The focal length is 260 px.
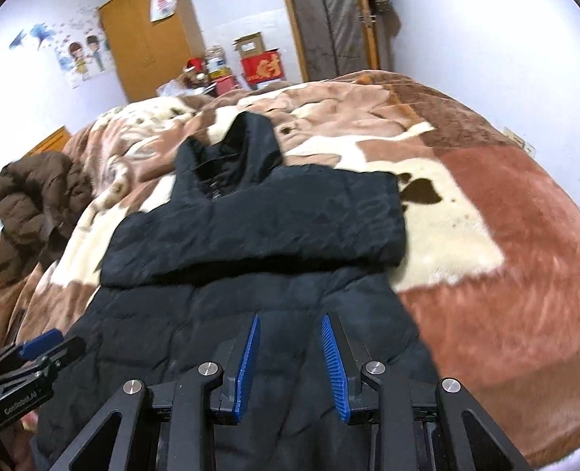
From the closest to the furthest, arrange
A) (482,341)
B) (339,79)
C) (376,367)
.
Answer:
(376,367), (482,341), (339,79)

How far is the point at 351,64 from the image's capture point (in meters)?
2.547

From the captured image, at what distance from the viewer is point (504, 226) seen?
26.6 cm

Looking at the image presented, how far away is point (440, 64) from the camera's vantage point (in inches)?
51.07

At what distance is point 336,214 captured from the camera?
0.308m

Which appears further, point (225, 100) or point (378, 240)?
point (225, 100)

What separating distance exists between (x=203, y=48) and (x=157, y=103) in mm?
1942

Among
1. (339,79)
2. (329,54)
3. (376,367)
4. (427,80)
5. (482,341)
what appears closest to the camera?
(376,367)

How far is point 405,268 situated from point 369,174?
151 millimetres

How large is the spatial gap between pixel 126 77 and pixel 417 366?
291.2cm

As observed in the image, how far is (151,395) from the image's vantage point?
5.7 centimetres

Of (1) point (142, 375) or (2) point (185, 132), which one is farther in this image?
(2) point (185, 132)

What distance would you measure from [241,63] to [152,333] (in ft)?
9.088

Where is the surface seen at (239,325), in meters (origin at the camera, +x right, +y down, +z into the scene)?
(-0.054, 0.094, 0.250)

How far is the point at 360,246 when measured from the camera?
0.917 ft

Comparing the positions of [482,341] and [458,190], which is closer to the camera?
[482,341]

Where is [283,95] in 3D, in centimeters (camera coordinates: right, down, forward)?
(-2.2, -48.6, 78.4)

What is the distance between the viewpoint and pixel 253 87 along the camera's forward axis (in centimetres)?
238.2

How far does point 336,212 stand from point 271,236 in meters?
0.085

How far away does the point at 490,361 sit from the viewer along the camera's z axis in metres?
0.172

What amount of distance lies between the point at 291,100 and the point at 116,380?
85.6 centimetres

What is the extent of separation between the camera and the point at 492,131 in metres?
0.420

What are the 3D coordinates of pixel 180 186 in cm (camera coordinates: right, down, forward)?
(-22.9, -10.5, 49.4)
